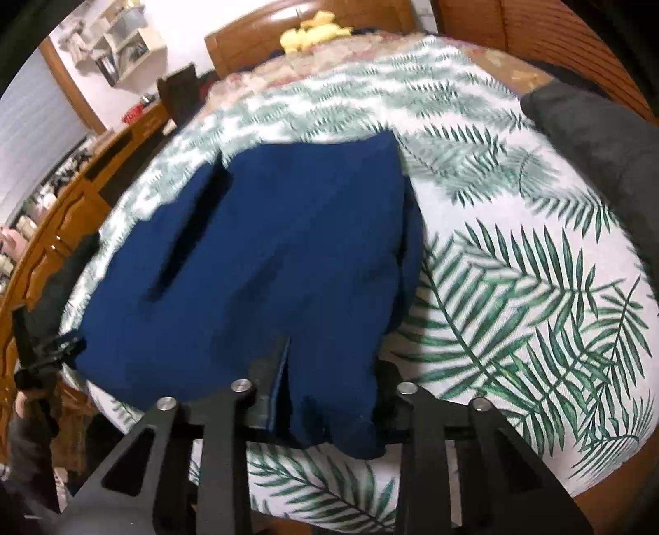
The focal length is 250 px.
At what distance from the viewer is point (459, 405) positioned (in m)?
0.064

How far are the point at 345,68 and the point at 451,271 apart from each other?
831mm

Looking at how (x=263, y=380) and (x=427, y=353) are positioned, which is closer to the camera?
(x=263, y=380)

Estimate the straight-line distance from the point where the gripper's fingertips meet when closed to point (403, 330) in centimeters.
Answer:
5.0

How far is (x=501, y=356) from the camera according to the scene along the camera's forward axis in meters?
0.109

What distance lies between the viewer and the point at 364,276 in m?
0.147

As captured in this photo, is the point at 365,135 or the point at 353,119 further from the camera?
the point at 353,119

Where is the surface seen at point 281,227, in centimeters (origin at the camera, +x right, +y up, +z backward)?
(-3.5, 3.9, -21.3)

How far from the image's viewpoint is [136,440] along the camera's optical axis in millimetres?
45

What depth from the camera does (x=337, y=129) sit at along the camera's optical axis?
356 millimetres

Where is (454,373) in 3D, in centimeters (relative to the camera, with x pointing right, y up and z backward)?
(7.2, -5.4, -11.6)

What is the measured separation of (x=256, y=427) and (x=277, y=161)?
290mm

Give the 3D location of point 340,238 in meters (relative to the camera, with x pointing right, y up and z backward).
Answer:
(0.012, 0.024, -0.178)

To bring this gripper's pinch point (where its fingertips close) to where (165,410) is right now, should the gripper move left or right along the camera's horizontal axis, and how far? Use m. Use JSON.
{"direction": "left", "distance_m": 0.050}

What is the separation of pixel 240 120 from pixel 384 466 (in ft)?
2.615

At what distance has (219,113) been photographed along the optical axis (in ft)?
2.654

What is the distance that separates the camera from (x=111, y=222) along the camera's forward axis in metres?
0.598

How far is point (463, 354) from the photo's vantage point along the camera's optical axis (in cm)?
12.0

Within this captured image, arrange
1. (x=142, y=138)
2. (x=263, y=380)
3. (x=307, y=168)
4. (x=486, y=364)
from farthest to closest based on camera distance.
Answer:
(x=142, y=138)
(x=307, y=168)
(x=486, y=364)
(x=263, y=380)

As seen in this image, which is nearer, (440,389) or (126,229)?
(440,389)

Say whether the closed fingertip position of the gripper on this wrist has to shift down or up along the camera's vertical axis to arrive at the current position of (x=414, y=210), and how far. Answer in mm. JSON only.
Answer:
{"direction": "up", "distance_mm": 86}

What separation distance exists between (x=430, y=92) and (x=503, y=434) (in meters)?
0.501

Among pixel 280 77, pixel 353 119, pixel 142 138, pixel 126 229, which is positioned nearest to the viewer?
pixel 353 119

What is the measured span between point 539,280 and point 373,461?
6.04 inches

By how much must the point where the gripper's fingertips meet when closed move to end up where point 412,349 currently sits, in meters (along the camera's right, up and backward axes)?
(0.051, -0.007, -0.006)

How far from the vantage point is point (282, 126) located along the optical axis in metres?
0.453

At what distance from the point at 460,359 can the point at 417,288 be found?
0.055 m
